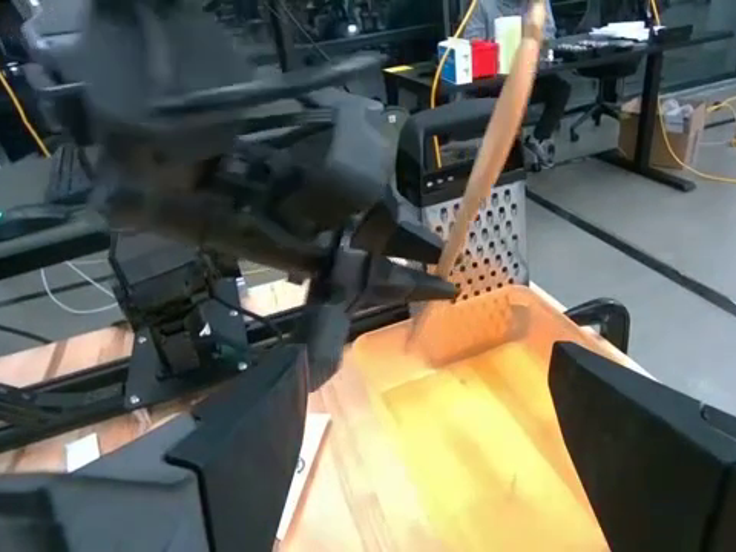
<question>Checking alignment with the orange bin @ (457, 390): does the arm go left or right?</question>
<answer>Measured against the claw, the orange bin @ (457, 390) lies right.</answer>
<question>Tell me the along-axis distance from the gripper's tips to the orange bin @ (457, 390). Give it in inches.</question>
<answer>The approach depth from the fingertips to the orange bin @ (457, 390) is about 12.4 inches.</answer>
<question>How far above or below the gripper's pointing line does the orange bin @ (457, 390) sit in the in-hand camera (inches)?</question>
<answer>In the wrist view, the vertical jog that puts the tool tip in line with the orange bin @ (457, 390) is 8.5 inches down.</answer>
